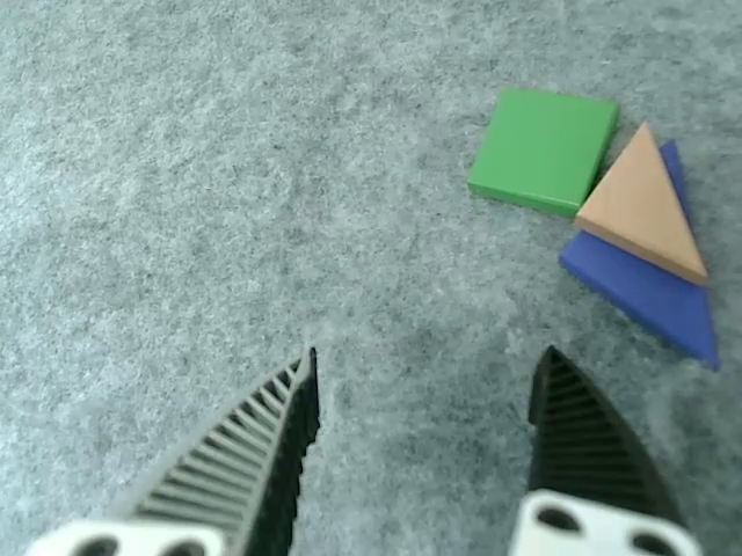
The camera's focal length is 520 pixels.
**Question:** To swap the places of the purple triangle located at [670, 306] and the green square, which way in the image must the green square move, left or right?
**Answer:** right

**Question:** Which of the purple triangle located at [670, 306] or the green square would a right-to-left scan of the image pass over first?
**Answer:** the purple triangle

